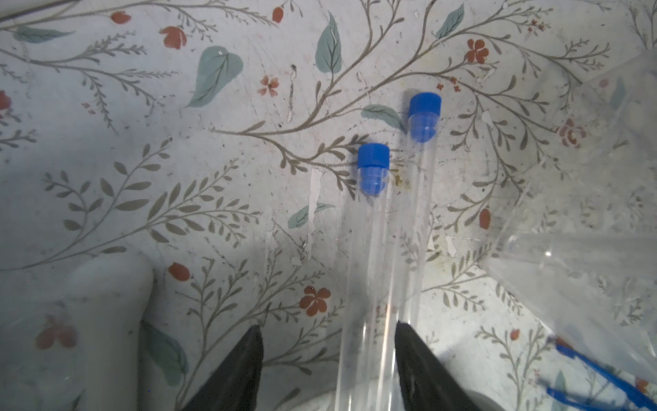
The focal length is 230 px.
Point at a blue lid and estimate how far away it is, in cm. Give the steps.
Pixel: (425, 101)
Opposite edges: (409, 105), (441, 103)
Span in the image = sqrt((441 - 409)^2 + (105 - 103)^2) = 32 px
Actual span ≈ 1.5 cm
Distance from the camera = focal length * actual span / span in the image = 230 * 1.5 / 32 = 10.8 cm
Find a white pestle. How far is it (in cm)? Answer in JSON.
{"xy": [110, 284], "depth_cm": 8.1}
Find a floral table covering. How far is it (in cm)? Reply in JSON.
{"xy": [188, 119], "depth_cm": 11.0}
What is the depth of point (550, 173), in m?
0.14
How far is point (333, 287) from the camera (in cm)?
11.3
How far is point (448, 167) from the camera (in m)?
0.13
